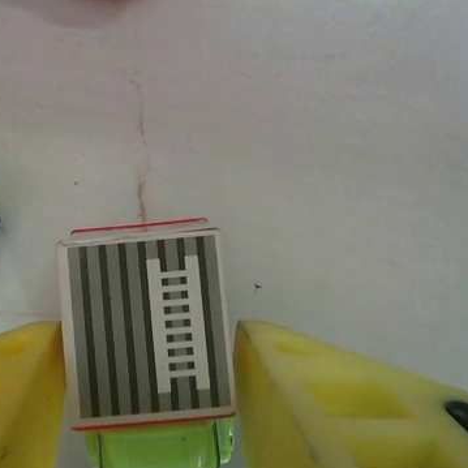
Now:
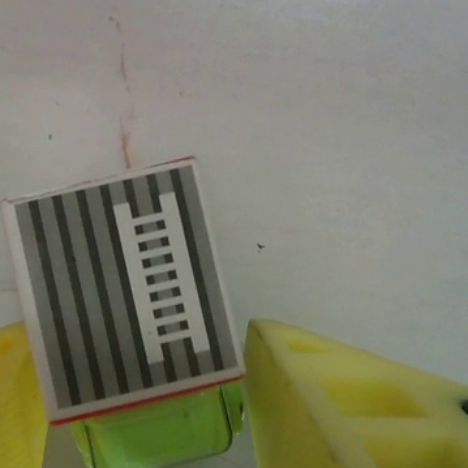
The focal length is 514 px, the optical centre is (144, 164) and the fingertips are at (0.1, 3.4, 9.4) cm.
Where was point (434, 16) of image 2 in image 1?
[421, 84]
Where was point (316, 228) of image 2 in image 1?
[307, 272]
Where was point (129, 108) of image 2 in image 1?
[145, 161]
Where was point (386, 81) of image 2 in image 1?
[376, 142]
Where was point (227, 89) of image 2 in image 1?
[232, 146]
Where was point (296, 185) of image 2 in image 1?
[291, 233]
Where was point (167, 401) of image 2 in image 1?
[170, 425]
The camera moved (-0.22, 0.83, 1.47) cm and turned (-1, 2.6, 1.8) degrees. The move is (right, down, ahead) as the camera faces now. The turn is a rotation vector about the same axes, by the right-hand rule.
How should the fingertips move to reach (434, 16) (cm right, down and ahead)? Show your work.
Match in image 1: (421, 84)
Lens distortion: small
With the camera's turn undone = (421, 84) rotated by (1, -2.6, -1.8) degrees = (390, 69)
Parallax in y = 69 − 16 = 53 px
Pixels from centre = 69 − 164 = -95 px
Depth = (focal length × move down − pixels from centre × move ahead) ÷ parallax = (514 × 0.83 − (-95) × 1.47) ÷ 53 = (426.62 − (-139.65)) ÷ 53 = 566.27 ÷ 53 = 10.7 cm
Right of the camera = (x − centre x) × depth ÷ focal length = (434 − 144) × 10.7 ÷ 514 = 6.0 cm
Down from the camera = (y − centre y) × depth ÷ focal length = (16 − 164) × 10.7 ÷ 514 = -3.1 cm
From the fingertips = (right, down, depth) − fingertips = (6.0, -3.1, 10.7) − (0.1, 3.4, 9.4) = (5.9, -6.5, 1.3) cm
Would the fingertips close on that exact spot? no
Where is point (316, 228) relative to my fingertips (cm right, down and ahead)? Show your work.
Match in image 1: (307, 272)
Lens distortion: small
With the camera's turn undone = (307, 272) rotated by (1, -2.6, -1.8) degrees = (284, 257)
Parallax in x = 284 − 316 = -32 px
Pixels from centre = 284 − 144 = 140 px
Depth = (focal length × move right − pixels from centre × move ahead) ÷ parallax = (514 × (-0.22) − 140 × 1.47) ÷ (-32) = (-113.08 − 205.8) ÷ (-32) = -318.88 ÷ (-32) = 10.0 cm
Right of the camera = (x − centre x) × depth ÷ focal length = (316 − 144) × 10.0 ÷ 514 = 3.3 cm
Down from the camera = (y − centre y) × depth ÷ focal length = (228 − 164) × 10.0 ÷ 514 = 1.2 cm
From the fingertips = (right, down, depth) − fingertips = (3.3, 1.2, 10.0) − (0.1, 3.4, 9.4) = (3.2, -2.2, 0.6) cm
Would the fingertips close on that exact spot? maybe
